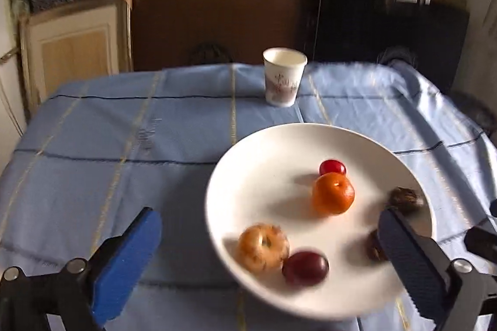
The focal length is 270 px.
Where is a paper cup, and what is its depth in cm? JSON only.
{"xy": [284, 64], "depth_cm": 40.1}
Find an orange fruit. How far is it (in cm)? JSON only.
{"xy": [332, 191], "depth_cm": 26.8}
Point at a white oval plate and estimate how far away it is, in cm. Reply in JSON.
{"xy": [264, 178], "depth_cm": 31.5}
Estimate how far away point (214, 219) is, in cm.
23.8
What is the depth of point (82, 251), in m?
0.215
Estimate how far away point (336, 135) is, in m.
0.360
